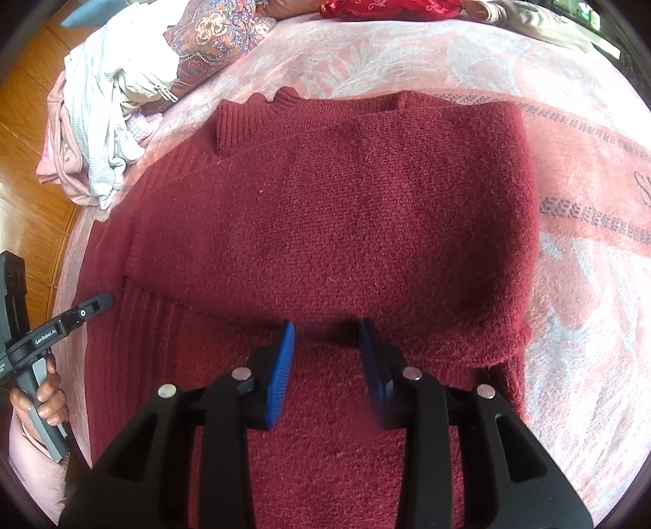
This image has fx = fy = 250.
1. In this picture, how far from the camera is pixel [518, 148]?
around 10.3 centimeters
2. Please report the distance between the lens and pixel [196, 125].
around 28.9 centimeters
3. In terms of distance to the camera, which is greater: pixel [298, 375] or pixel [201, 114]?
pixel [201, 114]
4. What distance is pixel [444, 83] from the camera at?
around 17.0 centimeters
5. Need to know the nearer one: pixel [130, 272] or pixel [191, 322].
pixel [191, 322]
